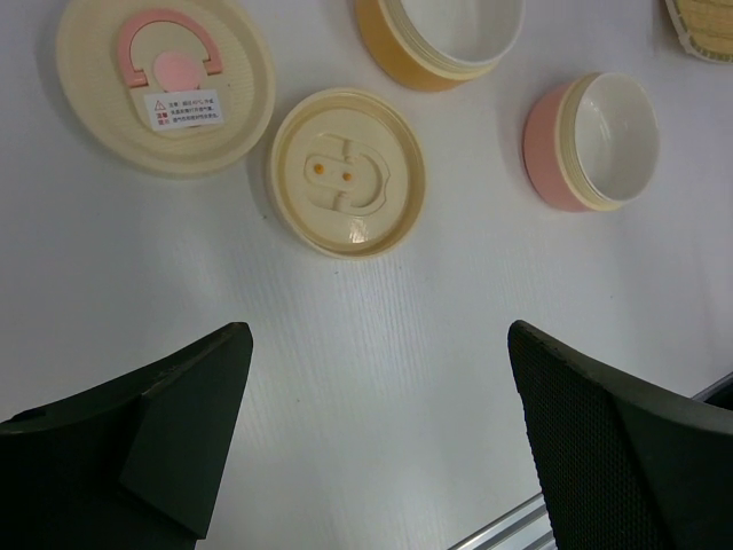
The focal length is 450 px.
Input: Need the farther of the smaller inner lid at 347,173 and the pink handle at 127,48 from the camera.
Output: The smaller inner lid.
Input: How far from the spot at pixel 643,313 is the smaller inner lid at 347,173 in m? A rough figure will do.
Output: 0.37 m.
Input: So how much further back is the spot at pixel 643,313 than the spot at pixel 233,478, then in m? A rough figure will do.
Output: 0.19 m.
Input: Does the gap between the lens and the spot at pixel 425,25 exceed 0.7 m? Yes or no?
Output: No.
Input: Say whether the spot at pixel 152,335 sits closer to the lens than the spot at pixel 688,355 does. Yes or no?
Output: Yes.
